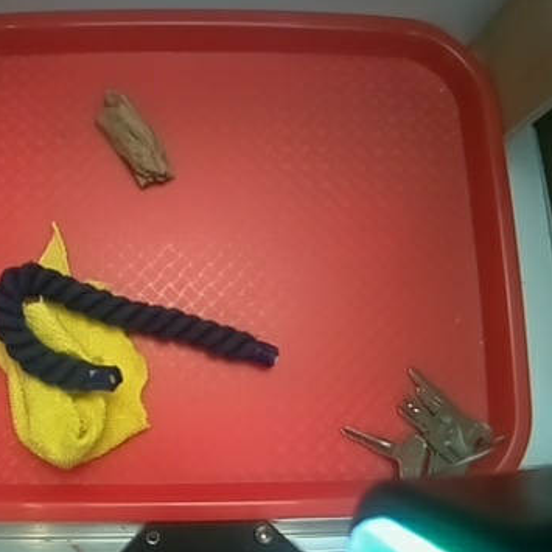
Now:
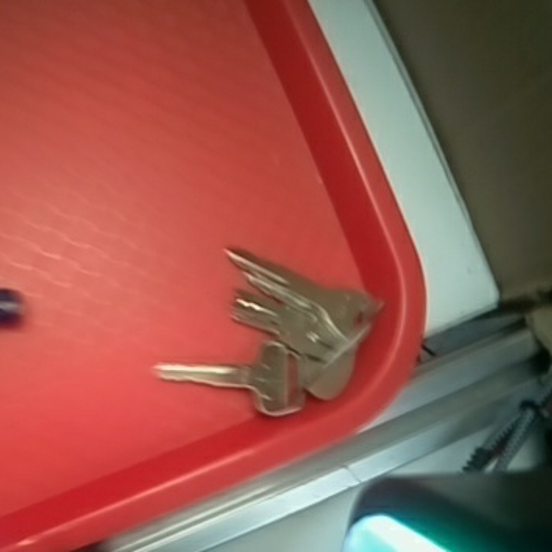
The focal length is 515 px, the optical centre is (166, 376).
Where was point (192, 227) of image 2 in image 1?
[393, 345]
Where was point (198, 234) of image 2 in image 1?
[395, 351]
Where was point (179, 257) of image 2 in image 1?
[379, 361]
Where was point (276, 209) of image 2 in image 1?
[450, 352]
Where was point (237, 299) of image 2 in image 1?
[405, 401]
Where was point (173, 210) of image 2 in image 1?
[385, 331]
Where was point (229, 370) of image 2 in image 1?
[386, 444]
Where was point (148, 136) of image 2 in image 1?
[384, 278]
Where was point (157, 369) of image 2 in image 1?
[343, 428]
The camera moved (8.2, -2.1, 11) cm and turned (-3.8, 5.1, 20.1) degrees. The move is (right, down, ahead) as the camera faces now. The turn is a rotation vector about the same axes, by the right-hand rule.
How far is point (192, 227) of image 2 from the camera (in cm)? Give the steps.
Match in image 1: (393, 345)
Lens distortion: small
Without the rotation = (393, 345) rotated by (3.8, -5.1, -20.1) degrees = (314, 246)
Shift in x = 314 - 192 = 122 px
Pixels from centre = 314 - 166 = 148 px
Depth = (focal length · move right - pixels from centre · move ahead) / shift = (515 · 8.2 - 148 · 11) / 122 = (4223 - 1628) / 122 = 2595 / 122 = 21.3 cm
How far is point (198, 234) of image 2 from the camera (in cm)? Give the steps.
Match in image 1: (395, 351)
Lens distortion: small
Without the rotation = (395, 351) rotated by (3.8, -5.1, -20.1) degrees = (317, 251)
Shift in x = 317 - 198 = 119 px
Pixels from centre = 317 - 166 = 151 px
Depth = (focal length · move right - pixels from centre · move ahead) / shift = (515 · 8.2 - 151 · 11) / 119 = (4223 - 1661) / 119 = 2562 / 119 = 21.5 cm
